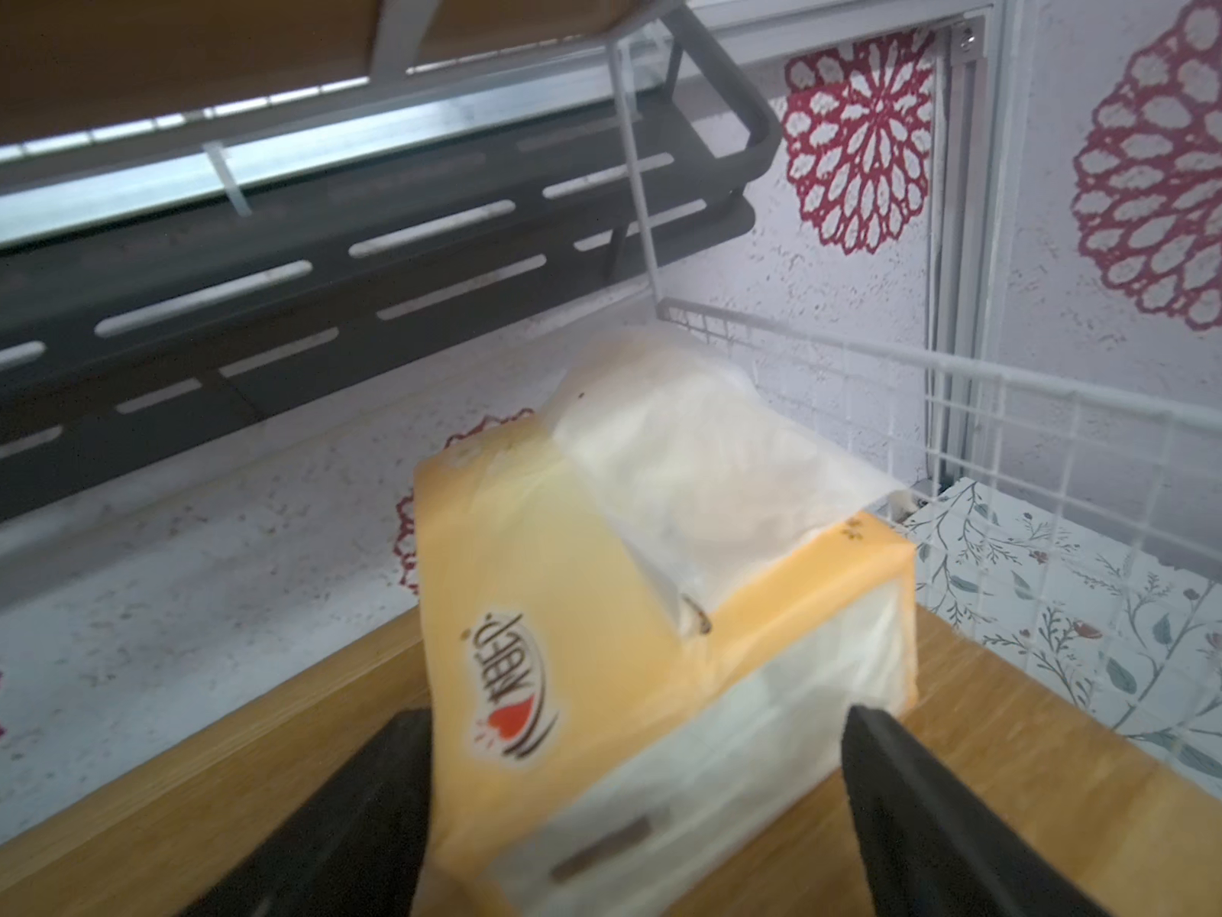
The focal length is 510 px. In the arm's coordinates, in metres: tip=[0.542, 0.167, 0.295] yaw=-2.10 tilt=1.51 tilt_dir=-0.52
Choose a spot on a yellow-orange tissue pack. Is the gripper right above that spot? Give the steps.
Yellow-orange tissue pack: at (547, 571)
Going straight down, the gripper lands at: (642, 742)
Offset right in the image ≈ -0.018 m
Offset up in the image ≈ 0.030 m
Image right, in the arm's axes = (cos(yaw), sin(yaw)) = (cos(-2.10), sin(-2.10)) = (-0.505, -0.863)
Image up, in the arm's axes = (-sin(yaw), cos(yaw)) = (0.863, -0.505)
Move = offset right · image right + offset up · image up = -0.018 · (-0.505, -0.863) + 0.030 · (0.863, -0.505) = (0.035, 0.000) m
Goal = tip + move = (0.542, 0.167) + (0.035, 0.000) = (0.577, 0.167) m
Length of the move = √(0.035² + 0.000²) = 0.035 m
Lined up (within 0.02 m)? 0.035 ≥ 0.02, so no
